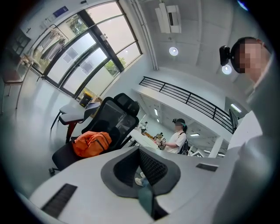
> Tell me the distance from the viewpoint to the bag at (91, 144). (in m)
0.431 m.
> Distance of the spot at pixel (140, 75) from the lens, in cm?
393.0 cm.
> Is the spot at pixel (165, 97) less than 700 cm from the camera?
Yes.
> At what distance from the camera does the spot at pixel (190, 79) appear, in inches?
122.9 in.
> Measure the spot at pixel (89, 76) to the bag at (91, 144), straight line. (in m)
2.995 m.
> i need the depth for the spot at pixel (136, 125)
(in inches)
34.1 in.
